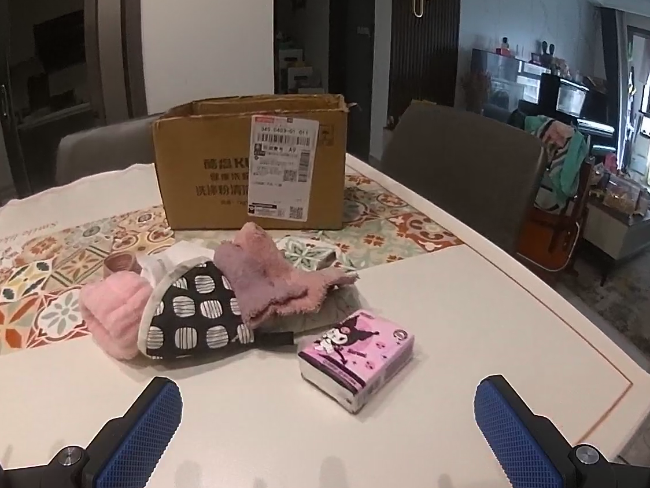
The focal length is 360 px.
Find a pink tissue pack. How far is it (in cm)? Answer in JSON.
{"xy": [355, 357], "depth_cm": 23.3}
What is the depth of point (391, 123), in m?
2.570
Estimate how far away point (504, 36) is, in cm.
244.2
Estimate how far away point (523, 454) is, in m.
0.072
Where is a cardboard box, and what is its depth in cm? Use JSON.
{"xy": [201, 140], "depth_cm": 36.8}
